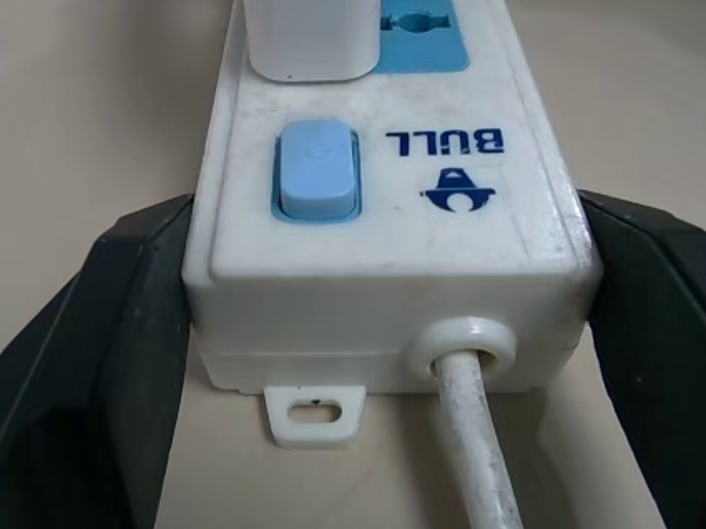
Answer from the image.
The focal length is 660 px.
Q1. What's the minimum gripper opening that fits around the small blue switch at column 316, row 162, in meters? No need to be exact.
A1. 0.01 m

